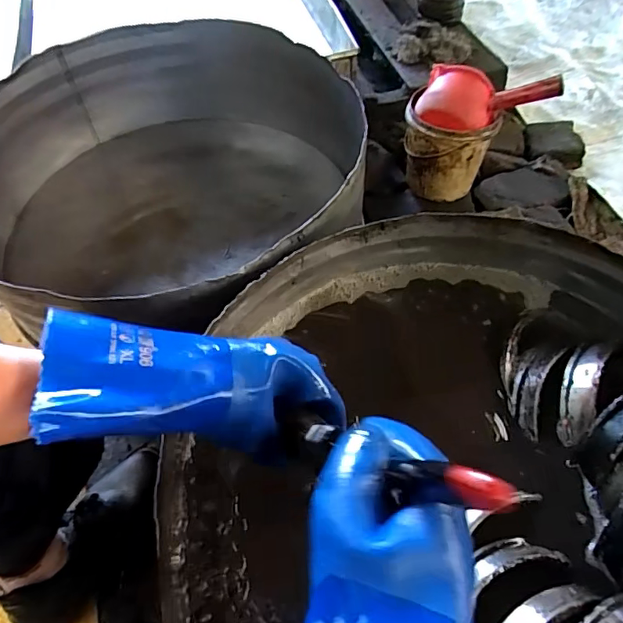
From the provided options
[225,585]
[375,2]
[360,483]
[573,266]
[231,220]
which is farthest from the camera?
[375,2]

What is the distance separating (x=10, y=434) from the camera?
33.5cm

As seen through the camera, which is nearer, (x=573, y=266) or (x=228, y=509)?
(x=228, y=509)

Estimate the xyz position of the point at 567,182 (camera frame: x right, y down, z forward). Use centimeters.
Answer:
(54.5, -27.4, 107.8)

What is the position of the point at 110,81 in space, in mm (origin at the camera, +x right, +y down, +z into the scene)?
(-363, -416, 917)

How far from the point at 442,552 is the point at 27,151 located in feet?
2.860

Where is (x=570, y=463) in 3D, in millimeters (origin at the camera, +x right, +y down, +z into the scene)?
(252, 148, 492)

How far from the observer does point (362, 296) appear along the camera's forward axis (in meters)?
0.618

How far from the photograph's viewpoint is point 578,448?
496 mm

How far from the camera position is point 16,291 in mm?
547

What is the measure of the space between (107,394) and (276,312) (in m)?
0.292

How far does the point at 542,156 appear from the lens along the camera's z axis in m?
1.149

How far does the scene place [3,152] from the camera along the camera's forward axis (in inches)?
31.09

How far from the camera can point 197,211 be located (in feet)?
3.017

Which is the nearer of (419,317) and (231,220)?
(419,317)

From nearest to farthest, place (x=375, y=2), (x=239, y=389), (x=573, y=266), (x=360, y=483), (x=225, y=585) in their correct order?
(x=360, y=483)
(x=239, y=389)
(x=225, y=585)
(x=573, y=266)
(x=375, y=2)

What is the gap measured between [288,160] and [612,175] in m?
0.748

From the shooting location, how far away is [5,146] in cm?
79.0

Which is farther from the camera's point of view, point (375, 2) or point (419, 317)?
point (375, 2)

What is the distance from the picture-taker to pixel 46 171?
86.7 centimetres

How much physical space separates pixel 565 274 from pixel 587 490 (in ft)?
0.774

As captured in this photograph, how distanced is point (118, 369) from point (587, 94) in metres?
1.402

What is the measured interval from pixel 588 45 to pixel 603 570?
1.523m
